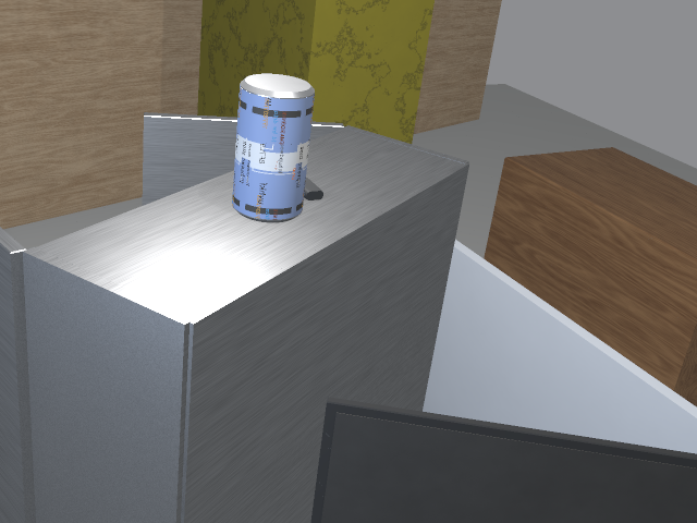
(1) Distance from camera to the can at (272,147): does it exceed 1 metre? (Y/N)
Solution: N
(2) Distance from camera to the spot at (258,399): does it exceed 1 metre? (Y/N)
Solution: N
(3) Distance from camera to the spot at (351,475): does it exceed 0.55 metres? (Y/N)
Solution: Y
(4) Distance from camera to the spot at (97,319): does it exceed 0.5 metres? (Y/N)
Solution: Y
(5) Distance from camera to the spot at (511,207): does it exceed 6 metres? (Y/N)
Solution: N
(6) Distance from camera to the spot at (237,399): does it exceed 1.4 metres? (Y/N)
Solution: N
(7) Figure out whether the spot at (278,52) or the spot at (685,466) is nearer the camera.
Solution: the spot at (685,466)
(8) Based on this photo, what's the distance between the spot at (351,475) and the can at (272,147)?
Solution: 0.289 metres
